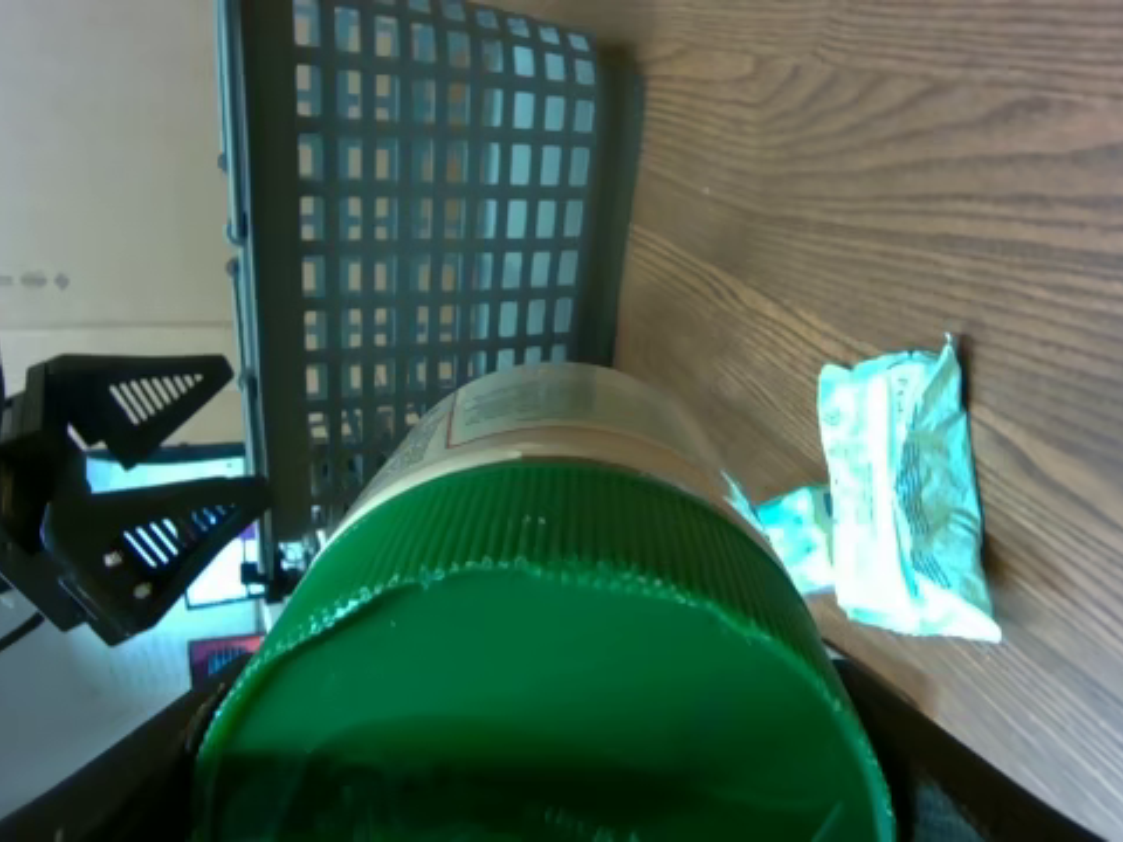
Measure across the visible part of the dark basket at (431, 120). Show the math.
Actual size ≈ 27.7 cm
Edge pixels: (238, 299), (619, 284)
Size in pixels = √((619 - 238)² + (299 - 284)²) = 381 px
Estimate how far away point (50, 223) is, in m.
1.256
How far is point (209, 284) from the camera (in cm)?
140.4
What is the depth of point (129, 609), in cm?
30.2
